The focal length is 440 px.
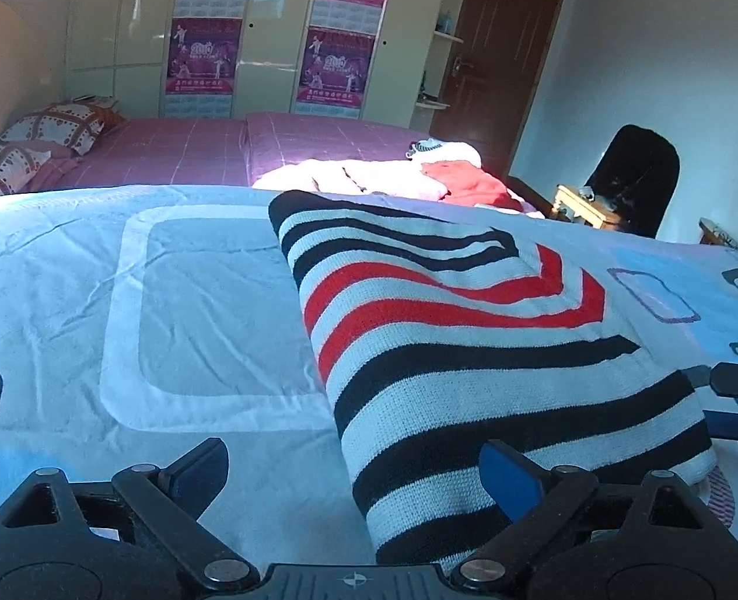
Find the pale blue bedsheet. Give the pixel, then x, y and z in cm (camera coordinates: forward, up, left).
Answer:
(64, 299), at (25.5, 0.6, 21.4)

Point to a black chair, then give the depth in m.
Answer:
(635,175), 2.272 m

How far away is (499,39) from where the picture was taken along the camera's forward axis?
279.9 centimetres

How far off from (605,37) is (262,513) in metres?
3.51

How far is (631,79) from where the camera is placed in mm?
2298

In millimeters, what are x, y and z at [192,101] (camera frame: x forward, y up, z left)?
(2115, 1124, 959)

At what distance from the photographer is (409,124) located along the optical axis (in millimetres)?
2610

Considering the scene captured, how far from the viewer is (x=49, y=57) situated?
145.7 centimetres

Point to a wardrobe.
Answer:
[268, 24]

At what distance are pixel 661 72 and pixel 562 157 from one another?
3.652 ft

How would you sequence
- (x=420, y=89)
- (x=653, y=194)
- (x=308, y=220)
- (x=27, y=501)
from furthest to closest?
(x=420, y=89)
(x=653, y=194)
(x=308, y=220)
(x=27, y=501)

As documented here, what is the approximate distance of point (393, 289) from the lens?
0.766ft

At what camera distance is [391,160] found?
1518mm

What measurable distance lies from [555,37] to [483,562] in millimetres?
3863

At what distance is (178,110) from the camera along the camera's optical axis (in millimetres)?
2117

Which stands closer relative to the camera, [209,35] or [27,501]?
[27,501]

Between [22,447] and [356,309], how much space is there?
0.623 feet

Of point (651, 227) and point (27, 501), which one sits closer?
point (27, 501)

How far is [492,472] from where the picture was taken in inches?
4.74

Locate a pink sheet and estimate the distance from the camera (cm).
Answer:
[192, 147], 142.7 cm

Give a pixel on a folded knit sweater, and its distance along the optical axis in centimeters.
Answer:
(472, 332), 21.9 centimeters

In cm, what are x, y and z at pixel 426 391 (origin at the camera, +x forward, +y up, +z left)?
(17.9, -3.8, -2.4)
